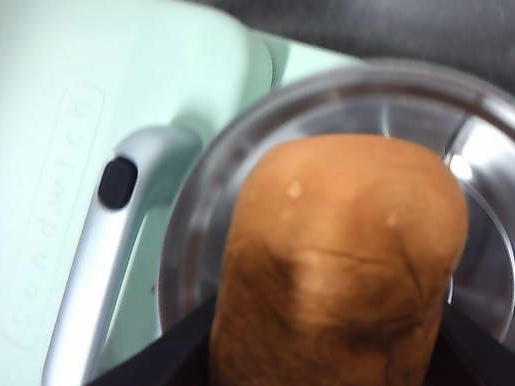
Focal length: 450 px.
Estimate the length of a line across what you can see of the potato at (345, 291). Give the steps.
True span: about 4.2 cm
Edges: (221, 271), (443, 307)
Apparent span = sqrt((443 - 221)^2 + (307 - 271)^2) = 225 px
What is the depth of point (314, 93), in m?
0.167
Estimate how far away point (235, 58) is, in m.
0.207
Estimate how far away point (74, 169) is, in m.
0.227
